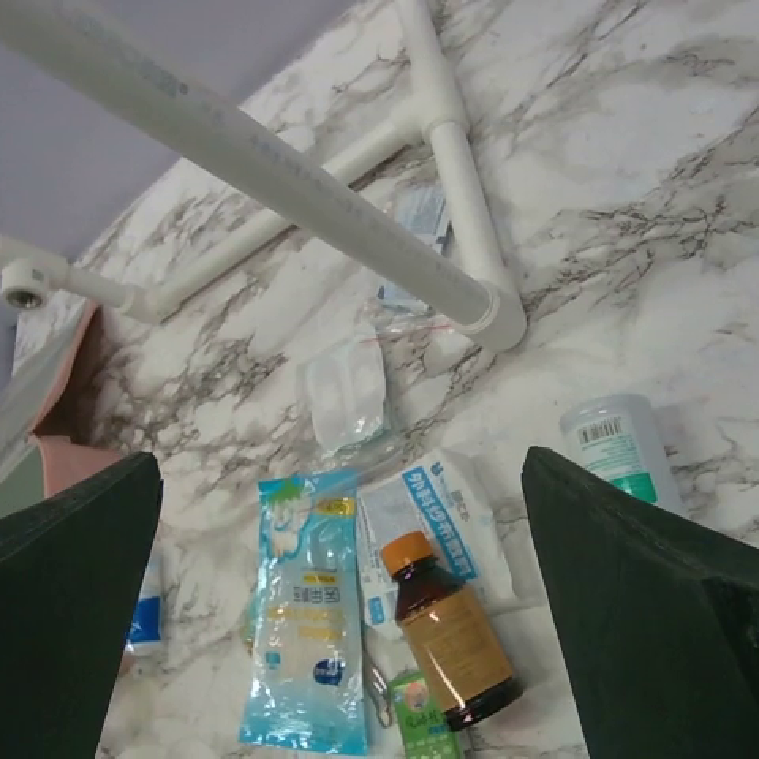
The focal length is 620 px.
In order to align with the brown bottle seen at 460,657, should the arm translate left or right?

It's right for the brown bottle seen at 460,657.

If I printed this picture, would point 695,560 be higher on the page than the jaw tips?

No.

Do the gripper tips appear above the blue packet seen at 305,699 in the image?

Yes.

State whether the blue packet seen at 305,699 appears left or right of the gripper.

It's left for the blue packet seen at 305,699.

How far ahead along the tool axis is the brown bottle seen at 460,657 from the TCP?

About 0.014 m.

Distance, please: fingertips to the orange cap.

Around 0.212 m, I'd say.

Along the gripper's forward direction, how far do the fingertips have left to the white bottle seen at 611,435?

That'd be 0.087 m.

